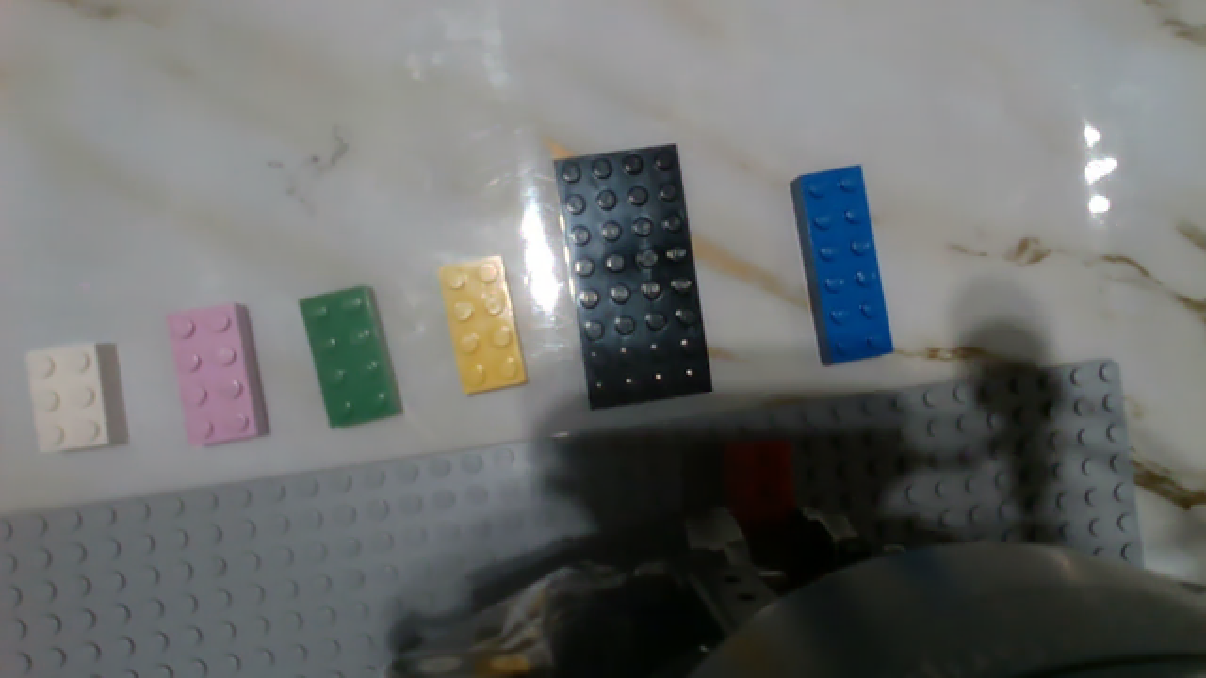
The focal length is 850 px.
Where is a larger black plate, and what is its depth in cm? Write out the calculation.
Pixel: (632, 275)
Endpoints: (615, 152), (652, 400)
Span in pixels = √((652 - 615)² + (400 - 152)²) = 251 px
True span ≈ 6.4 cm
Depth = focal length · true span / span in pixels = 850 · 6.4 / 251 = 21.7 cm
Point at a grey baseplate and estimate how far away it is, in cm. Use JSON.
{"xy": [228, 547], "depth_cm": 21.1}
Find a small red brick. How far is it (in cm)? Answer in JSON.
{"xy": [762, 479], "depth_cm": 21.3}
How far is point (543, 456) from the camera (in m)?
0.217
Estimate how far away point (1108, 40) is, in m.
0.230
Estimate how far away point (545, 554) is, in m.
0.217
